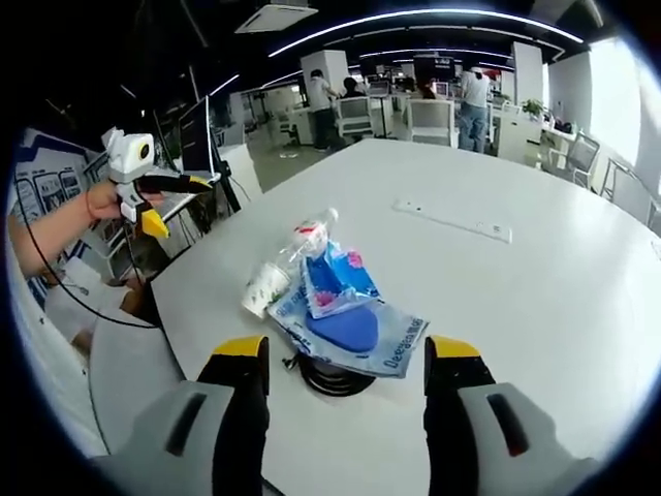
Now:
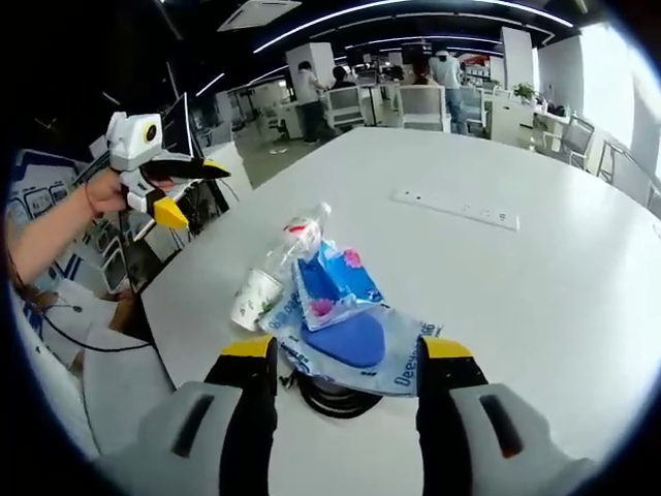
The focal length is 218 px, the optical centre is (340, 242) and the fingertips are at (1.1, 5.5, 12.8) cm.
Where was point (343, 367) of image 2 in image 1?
[340, 351]
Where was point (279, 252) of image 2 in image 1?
[289, 250]
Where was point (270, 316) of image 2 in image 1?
[277, 305]
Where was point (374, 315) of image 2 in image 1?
[371, 308]
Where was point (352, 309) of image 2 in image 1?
[352, 301]
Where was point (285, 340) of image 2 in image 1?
[290, 326]
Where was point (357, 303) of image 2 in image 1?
[357, 296]
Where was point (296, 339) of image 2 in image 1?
[301, 325]
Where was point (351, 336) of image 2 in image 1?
[349, 325]
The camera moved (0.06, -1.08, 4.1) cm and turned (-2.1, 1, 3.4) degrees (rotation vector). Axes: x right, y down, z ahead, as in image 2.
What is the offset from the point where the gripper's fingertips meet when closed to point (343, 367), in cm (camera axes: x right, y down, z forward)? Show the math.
In image 1: (340, 351)
Lens distortion: too large to triangulate
Estimated depth ≈ 20.8 cm
Right of the camera ≈ 0.3 cm
Down from the camera ≈ 13.6 cm
From the fingertips = (right, down, depth) - fingertips = (0.3, 13.6, 20.8) - (1.1, 5.5, 12.8) = (-0.8, 8.1, 8.0) cm
Would closing now pinch that exact spot? no
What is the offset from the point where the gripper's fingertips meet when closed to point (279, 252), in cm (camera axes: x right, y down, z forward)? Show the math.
In image 1: (289, 250)
Lens distortion: small
With the camera's turn undone = (289, 250) rotated by (2.1, -1, -3.4) degrees = (285, 245)
Shift in y = 245 - 252 = -7 px, too small to triangulate
Estimated depth ≈ 35.4 cm
Right of the camera ≈ -10.2 cm
Down from the camera ≈ 1.8 cm
From the fingertips = (right, down, depth) - fingertips = (-10.2, 1.8, 35.4) - (1.1, 5.5, 12.8) = (-11.3, -3.7, 22.6) cm
Would closing now pinch that exact spot? no
